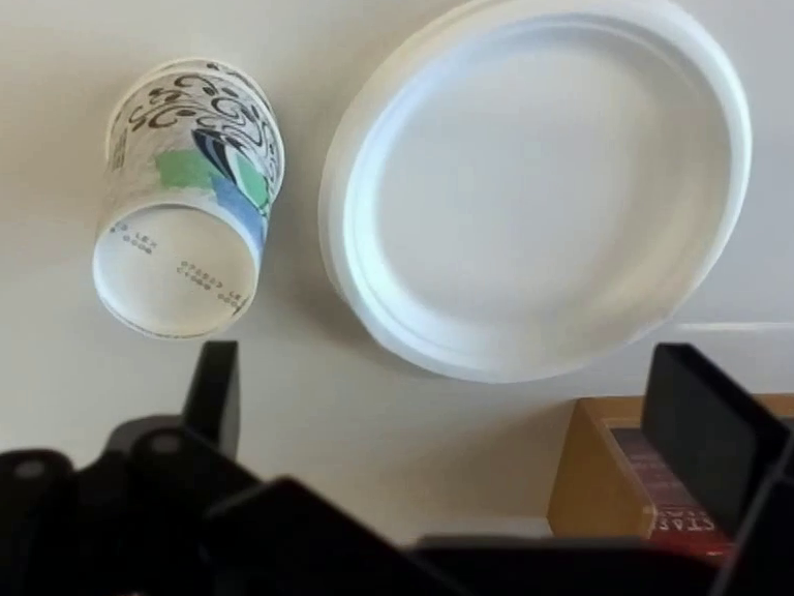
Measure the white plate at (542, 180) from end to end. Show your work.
Real size ≈ 22.5 cm
Edges: (336, 288), (736, 69)
Size in the image = √((736 − 336)² + (288 − 69)²) = 456 px
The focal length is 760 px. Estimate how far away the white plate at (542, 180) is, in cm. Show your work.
Distance from the camera = focal length × real size / size in the image = 760 × 22.5 / 456 = 37.5 cm
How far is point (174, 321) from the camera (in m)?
0.295
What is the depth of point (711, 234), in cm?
41.4
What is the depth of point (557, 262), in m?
0.436
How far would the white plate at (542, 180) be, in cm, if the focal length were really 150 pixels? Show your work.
Distance from the camera = focal length × real size / size in the image = 150 × 22.5 / 456 = 7.4 cm
